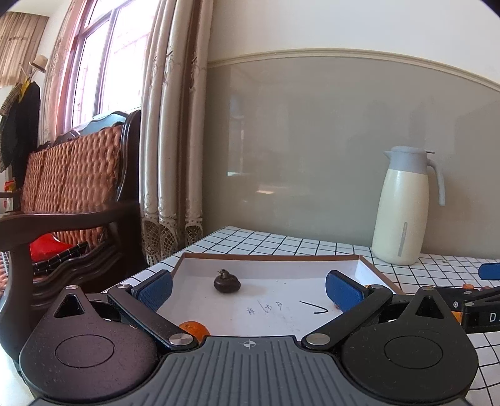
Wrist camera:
To remove the tall cream thermos jug from the shot by discarding one half, right or left, which half goes?
A) right
B) left
A
To centre the tall cream thermos jug in the next shot, should the wrist yaw right or left?
A) right
B) left
A
Suppose the tall cream thermos jug were placed in the large orange mandarin seen at <195, 329>'s spot. Would it appear larger in the camera image than it does now?
A) yes
B) no
A
With a depth crop keeping only points closer than some threshold, which of the large orange mandarin seen at <195, 329> or the dark fruit seen at <226, 282> could be kept while the other is removed?
A) the dark fruit
B) the large orange mandarin
B
